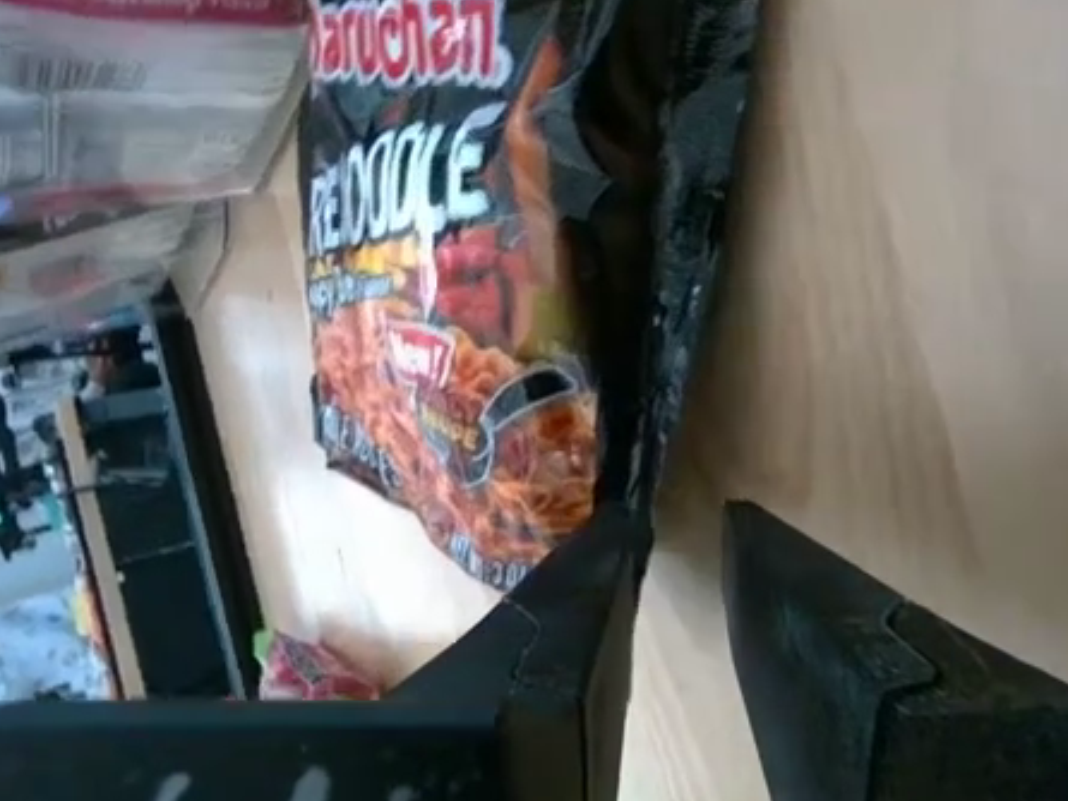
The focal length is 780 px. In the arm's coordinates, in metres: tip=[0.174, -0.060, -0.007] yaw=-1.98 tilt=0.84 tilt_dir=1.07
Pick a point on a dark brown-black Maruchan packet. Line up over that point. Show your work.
Dark brown-black Maruchan packet: pixel (522, 113)
Spot straight below the gripper: (759, 516)
Error right in the image ≈ -0.031 m
Error up in the image ≈ 0.059 m
Image right, in the arm's axes = (cos(yaw), sin(yaw)) = (cos(-1.98), sin(-1.98)) = (-0.398, -0.917)
Image up, in the arm's axes = (-sin(yaw), cos(yaw)) = (0.917, -0.398)
Move = error right * image right + error up * image up = -0.031 * (-0.398, -0.917) + 0.059 * (0.917, -0.398) = (0.066, 0.005) m
Target = tip + move = (0.174, -0.060) + (0.066, 0.005) = (0.240, -0.055) m
Distance to move = sqrt(0.066^2 + 0.005^2) = 0.066 m
Lined up before moving (within 0.02 m)? 0.066 >= 0.02, so no
